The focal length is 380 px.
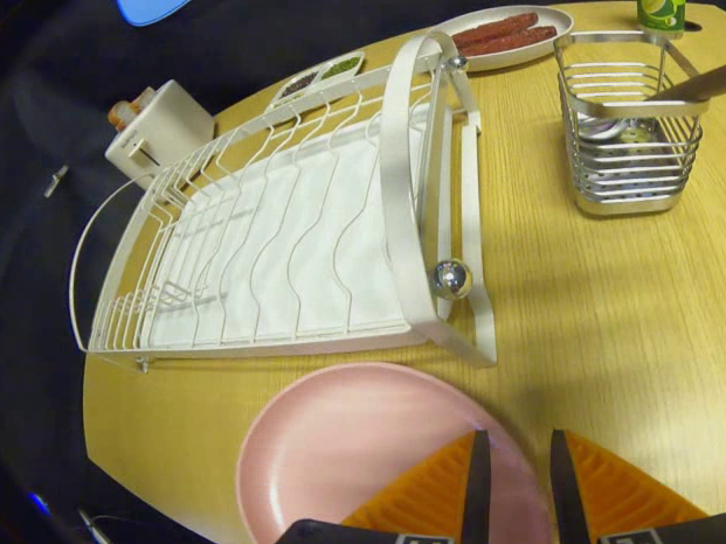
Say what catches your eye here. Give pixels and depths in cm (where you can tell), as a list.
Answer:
- small tray (320,76): 49.8 cm
- white box (159,131)

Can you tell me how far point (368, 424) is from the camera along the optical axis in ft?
0.634

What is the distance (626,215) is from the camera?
18.3cm

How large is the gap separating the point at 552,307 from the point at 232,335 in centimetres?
25.1

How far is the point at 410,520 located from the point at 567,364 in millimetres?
124

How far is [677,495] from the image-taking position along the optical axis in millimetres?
62

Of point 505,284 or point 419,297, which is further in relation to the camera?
point 505,284

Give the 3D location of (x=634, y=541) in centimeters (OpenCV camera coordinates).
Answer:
(4.8, 6.8, 4.6)

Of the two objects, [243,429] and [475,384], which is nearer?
[475,384]

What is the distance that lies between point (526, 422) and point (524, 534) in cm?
6.5

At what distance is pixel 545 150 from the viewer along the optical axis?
24.1 centimetres

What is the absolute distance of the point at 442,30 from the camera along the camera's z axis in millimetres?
413

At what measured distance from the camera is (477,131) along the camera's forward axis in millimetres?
274

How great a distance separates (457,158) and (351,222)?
9.5 centimetres

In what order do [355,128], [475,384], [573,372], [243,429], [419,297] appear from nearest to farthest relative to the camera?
[419,297] → [573,372] → [475,384] → [243,429] → [355,128]

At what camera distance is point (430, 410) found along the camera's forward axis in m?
0.176

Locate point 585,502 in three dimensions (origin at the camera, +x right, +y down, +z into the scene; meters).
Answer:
(0.053, 0.075, 0.074)

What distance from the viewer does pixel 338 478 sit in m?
0.189
